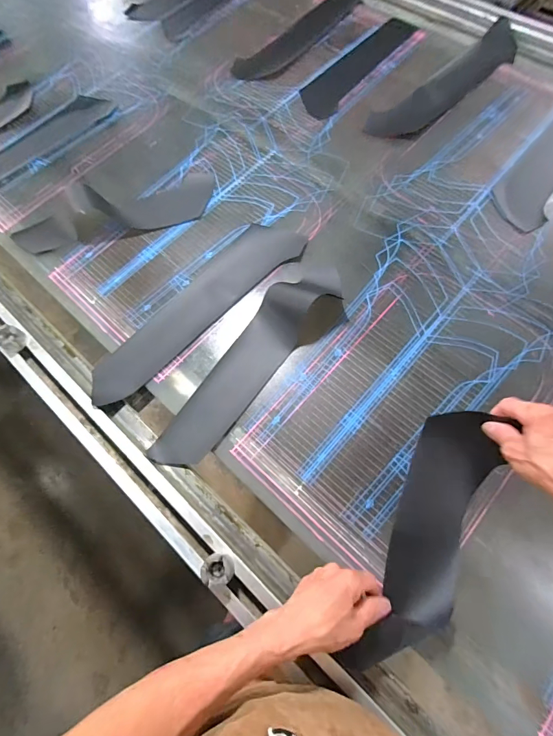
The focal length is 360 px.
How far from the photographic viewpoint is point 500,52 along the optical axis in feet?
2.770

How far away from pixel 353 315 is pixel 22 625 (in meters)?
1.380

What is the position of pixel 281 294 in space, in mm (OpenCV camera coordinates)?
(8, -128, 631)

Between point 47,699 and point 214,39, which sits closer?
point 214,39

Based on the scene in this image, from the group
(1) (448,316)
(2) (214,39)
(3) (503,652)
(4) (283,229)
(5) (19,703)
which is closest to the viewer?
(3) (503,652)

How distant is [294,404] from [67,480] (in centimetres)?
108.6

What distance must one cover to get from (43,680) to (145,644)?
0.984 ft

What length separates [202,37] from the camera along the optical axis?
36.43 inches

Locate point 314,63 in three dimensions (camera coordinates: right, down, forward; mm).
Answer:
(92, -736, 874)

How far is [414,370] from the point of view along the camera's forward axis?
1.942 ft

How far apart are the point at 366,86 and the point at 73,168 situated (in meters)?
0.683

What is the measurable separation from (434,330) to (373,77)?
0.657 metres

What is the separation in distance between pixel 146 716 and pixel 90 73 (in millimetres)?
1224

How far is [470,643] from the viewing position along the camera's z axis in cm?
45.7

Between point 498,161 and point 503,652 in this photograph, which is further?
point 498,161

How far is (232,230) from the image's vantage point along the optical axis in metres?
0.696

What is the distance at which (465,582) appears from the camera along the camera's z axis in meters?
0.482

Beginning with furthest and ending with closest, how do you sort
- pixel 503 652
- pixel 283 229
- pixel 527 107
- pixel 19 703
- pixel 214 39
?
pixel 19 703
pixel 214 39
pixel 527 107
pixel 283 229
pixel 503 652

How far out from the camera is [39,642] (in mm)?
1097

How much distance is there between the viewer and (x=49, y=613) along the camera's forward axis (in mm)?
1119

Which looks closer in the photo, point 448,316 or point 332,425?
point 332,425

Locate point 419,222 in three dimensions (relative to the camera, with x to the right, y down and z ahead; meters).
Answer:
(0.276, -0.281, 0.699)

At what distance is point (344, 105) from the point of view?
2.686 feet
